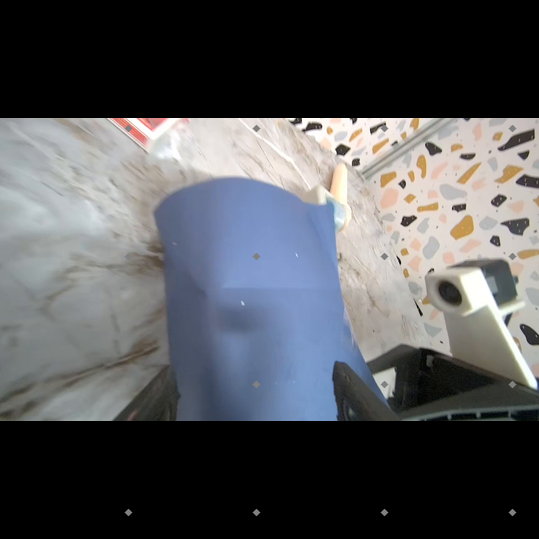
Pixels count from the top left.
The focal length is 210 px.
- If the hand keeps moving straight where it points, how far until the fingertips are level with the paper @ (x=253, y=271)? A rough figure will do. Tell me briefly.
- 5 cm along the approach axis.
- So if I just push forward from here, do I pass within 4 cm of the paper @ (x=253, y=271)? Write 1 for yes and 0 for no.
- 1
